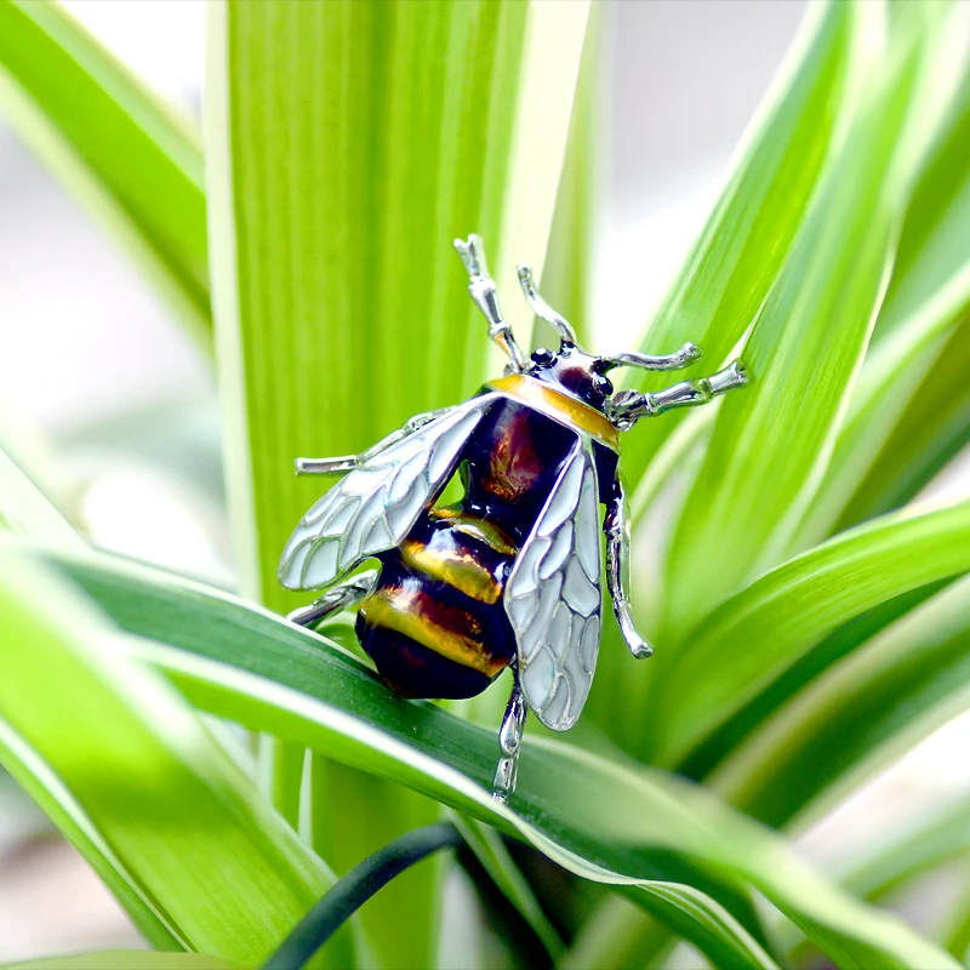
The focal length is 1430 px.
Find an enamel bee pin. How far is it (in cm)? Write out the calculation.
Position in the image: (492, 531)
Opposite edges: (400, 691), (589, 357)
Span in the image = √((589 - 400)² + (691 - 357)²) = 384 px
Physical span ≈ 2.8 cm
Distance from the camera = focal length × physical span / span in the image = 1430 × 2.8 / 384 = 10.4 cm
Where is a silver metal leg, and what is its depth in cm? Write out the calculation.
Position in the image: (622, 569)
Opposite edges: (617, 477), (634, 656)
Span in the image = √((634 - 617)² + (656 - 477)²) = 180 px
Physical span ≈ 1.4 cm
Distance from the camera = focal length × physical span / span in the image = 1430 × 1.4 / 180 = 11.1 cm
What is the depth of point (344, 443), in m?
0.114
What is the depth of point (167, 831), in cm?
8.7
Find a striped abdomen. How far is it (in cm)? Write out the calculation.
Position in the image: (441, 608)
Opposite edges: (420, 695), (463, 513)
Span in the image = √((463 - 420)² + (695 - 513)²) = 187 px
Physical span ≈ 1.3 cm
Distance from the camera = focal length × physical span / span in the image = 1430 × 1.3 / 187 = 9.9 cm
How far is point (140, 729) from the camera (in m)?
0.080
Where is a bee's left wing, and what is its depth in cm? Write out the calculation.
Position in the image: (560, 595)
Opposite edges: (548, 726), (580, 440)
Span in the image = √((580 - 548)² + (726 - 440)²) = 288 px
Physical span ≈ 2.0 cm
Distance from the camera = focal length × physical span / span in the image = 1430 × 2.0 / 288 = 9.9 cm
